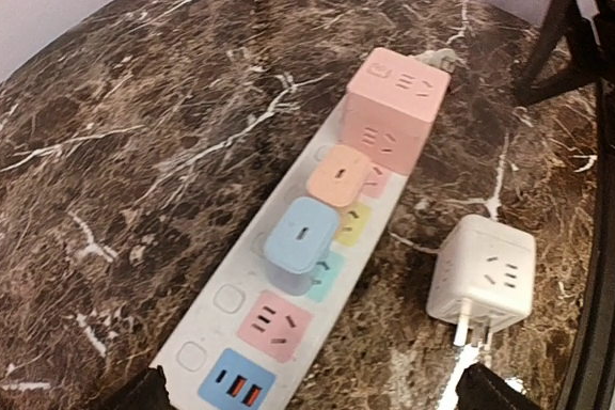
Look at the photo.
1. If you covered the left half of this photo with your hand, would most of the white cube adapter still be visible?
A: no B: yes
B
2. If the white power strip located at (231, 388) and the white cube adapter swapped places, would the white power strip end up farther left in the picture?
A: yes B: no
B
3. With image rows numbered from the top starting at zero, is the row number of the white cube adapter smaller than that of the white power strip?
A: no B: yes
B
